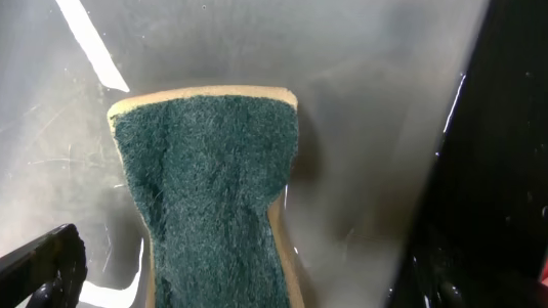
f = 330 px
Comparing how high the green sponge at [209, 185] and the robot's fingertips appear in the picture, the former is higher.
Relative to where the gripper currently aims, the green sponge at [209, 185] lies 0.9 centimetres left and 2.0 centimetres up.
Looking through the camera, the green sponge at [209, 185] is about 8.7 centimetres away.
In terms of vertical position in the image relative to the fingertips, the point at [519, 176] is further up.
